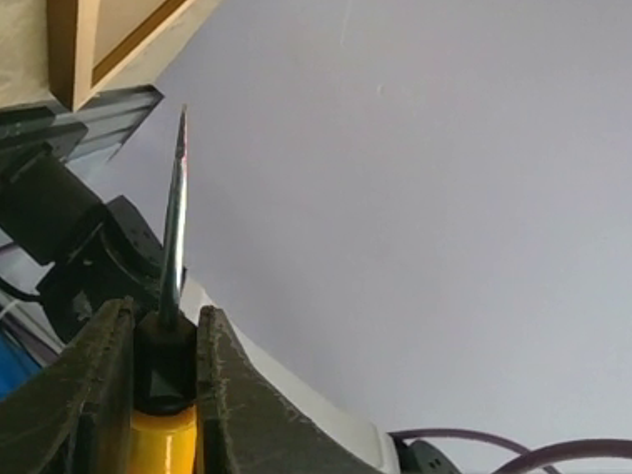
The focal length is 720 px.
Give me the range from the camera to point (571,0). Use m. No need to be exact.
0.70
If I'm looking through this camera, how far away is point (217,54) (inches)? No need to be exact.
29
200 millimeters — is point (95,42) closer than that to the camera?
no
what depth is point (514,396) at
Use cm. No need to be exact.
79
